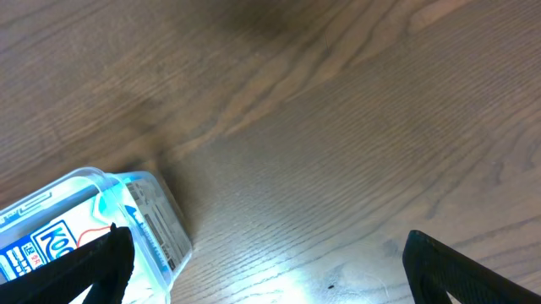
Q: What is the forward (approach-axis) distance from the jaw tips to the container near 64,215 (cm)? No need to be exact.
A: about 15 cm
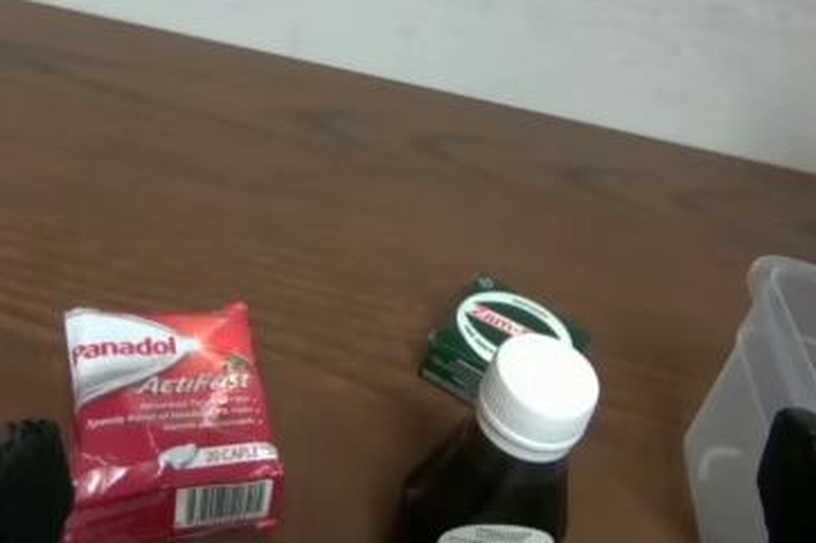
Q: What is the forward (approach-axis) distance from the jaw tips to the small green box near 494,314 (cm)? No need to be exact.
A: about 22 cm
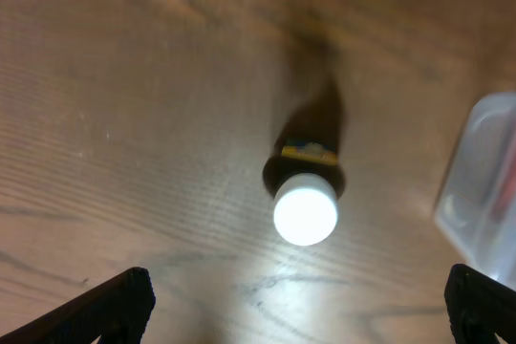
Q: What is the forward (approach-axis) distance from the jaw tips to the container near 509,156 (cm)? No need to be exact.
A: about 16 cm
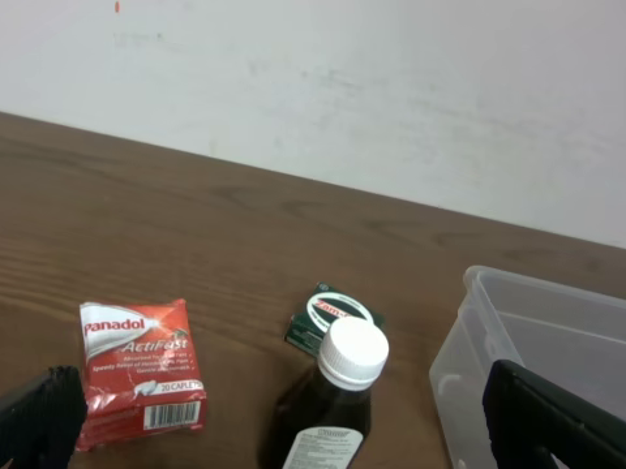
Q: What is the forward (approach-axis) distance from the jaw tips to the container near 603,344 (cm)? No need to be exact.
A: about 18 cm
